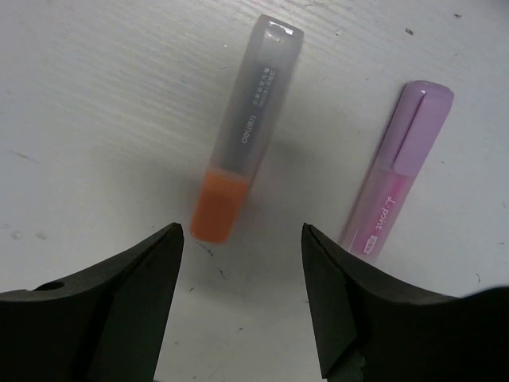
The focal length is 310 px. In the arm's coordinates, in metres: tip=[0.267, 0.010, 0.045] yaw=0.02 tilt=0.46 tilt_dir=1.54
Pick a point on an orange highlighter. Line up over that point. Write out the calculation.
Orange highlighter: pixel (274, 44)
Spot straight below the gripper: (242, 209)
Gap right in the picture ≈ 0.017 m
Gap up in the picture ≈ 0.082 m
Picture right, in the arm's axes = (cos(yaw), sin(yaw)) = (cos(0.02), sin(0.02)) = (1.000, 0.020)
Picture up, in the arm's axes = (-sin(yaw), cos(yaw)) = (-0.020, 1.000)
Move = gap right × picture right + gap up × picture up = 0.017 × (1.000, 0.020) + 0.082 × (-0.020, 1.000) = (0.015, 0.082) m
Target = tip + move = (0.267, 0.010) + (0.015, 0.082) = (0.282, 0.092) m
Distance to move = √(0.015² + 0.082²) = 0.083 m
Lined up before the move (within 0.02 m)? 0.083 ≥ 0.02, so no
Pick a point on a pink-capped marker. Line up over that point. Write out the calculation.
Pink-capped marker: pixel (425, 103)
Spot straight below the gripper: (242, 209)
Gap right in the picture ≈ 0.087 m
Gap up in the picture ≈ 0.056 m
Picture right, in the arm's axes = (cos(yaw), sin(yaw)) = (cos(0.02), sin(0.02)) = (1.000, 0.020)
Picture up, in the arm's axes = (-sin(yaw), cos(yaw)) = (-0.020, 1.000)
Move = gap right × picture right + gap up × picture up = 0.087 × (1.000, 0.020) + 0.056 × (-0.020, 1.000) = (0.086, 0.058) m
Target = tip + move = (0.267, 0.010) + (0.086, 0.058) = (0.353, 0.068) m
Distance to move = √(0.086² + 0.058²) = 0.104 m
Lined up before the move (within 0.02 m)? 0.104 ≥ 0.02, so no
